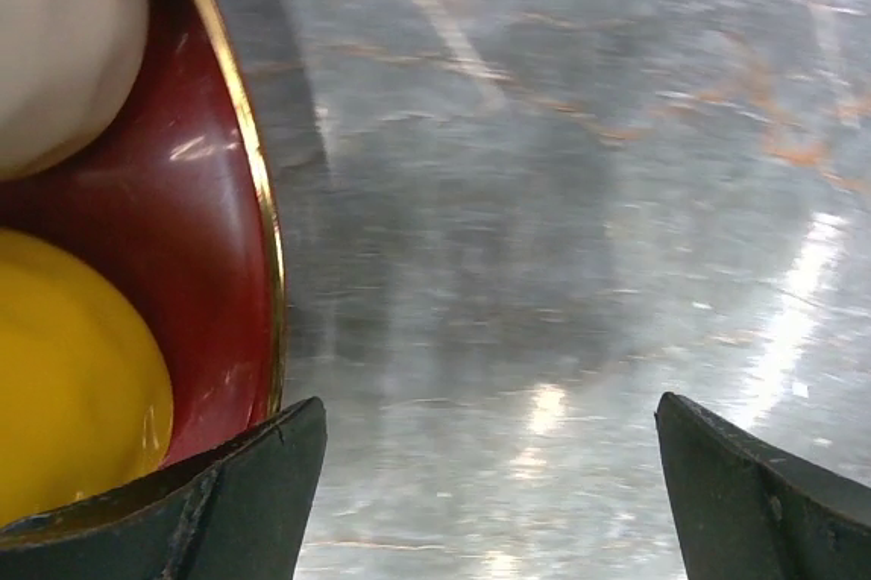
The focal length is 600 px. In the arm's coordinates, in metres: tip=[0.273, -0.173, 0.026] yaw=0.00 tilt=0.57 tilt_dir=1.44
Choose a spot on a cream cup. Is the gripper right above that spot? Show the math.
Cream cup: pixel (59, 49)
Spot straight below the gripper: (483, 387)
Error right in the image ~ -0.077 m
Error up in the image ~ 0.081 m
Image right, in the arm's axes = (cos(yaw), sin(yaw)) = (cos(0.00), sin(0.00)) = (1.000, 0.000)
Image up, in the arm's axes = (-sin(yaw), cos(yaw)) = (0.000, 1.000)
Move = error right * image right + error up * image up = -0.077 * (1.000, 0.000) + 0.081 * (0.000, 1.000) = (-0.077, 0.081) m
New position = tip + move = (0.273, -0.173) + (-0.077, 0.081) = (0.196, -0.092) m
Distance to move = sqrt((-0.077)**2 + 0.081**2) = 0.112 m
Lined up (within 0.02 m)? 0.112 >= 0.02, so no
